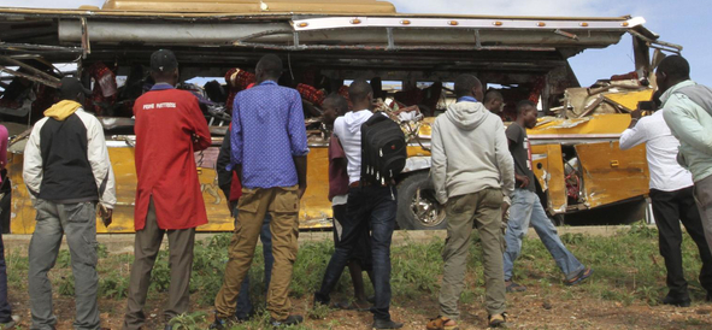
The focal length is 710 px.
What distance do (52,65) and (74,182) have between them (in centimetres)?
472

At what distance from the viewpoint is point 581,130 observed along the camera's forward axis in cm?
895

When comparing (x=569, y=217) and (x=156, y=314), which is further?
(x=569, y=217)

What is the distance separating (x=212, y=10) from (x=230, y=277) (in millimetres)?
4820

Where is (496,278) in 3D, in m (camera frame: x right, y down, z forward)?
(0.94, 0.76, 4.86)

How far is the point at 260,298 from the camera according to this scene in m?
5.25

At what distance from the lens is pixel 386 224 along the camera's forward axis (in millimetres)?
4971

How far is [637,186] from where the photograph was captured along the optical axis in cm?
893

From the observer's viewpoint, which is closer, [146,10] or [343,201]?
[343,201]

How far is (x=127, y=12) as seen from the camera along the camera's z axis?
7.85 metres

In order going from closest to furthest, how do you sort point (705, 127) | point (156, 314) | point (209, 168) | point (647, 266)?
1. point (705, 127)
2. point (156, 314)
3. point (647, 266)
4. point (209, 168)

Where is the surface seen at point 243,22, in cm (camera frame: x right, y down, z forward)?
(-129, -165, 815)

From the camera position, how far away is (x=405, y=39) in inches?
339

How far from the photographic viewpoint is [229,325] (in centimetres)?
459

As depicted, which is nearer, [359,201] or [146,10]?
[359,201]

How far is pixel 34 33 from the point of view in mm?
8400

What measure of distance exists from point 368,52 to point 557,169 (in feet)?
8.95

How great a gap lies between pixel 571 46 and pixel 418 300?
196 inches

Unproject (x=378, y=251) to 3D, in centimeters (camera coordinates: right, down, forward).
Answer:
(15, 59, 491)

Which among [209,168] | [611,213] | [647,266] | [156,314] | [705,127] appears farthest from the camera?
[611,213]

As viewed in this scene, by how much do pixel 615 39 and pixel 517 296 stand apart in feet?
15.4

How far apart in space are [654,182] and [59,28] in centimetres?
614

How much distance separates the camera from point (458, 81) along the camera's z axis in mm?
5013
